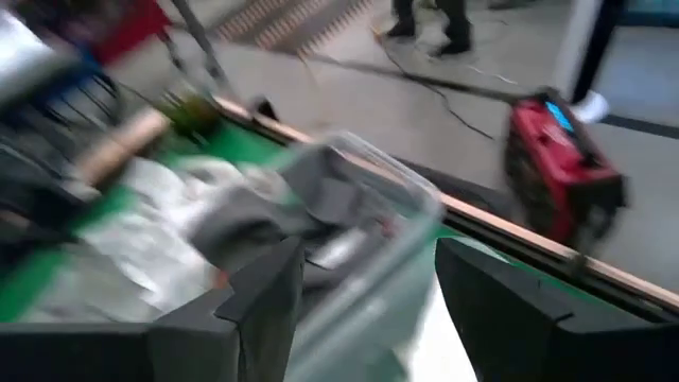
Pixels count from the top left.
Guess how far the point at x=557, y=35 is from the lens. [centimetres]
207.5 cm
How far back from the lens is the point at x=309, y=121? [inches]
82.6 in
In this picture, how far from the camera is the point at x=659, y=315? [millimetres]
326 mm
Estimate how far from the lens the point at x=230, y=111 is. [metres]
0.729 m
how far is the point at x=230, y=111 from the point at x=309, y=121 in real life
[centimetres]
139.6 cm
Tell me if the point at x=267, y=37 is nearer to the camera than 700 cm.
Yes
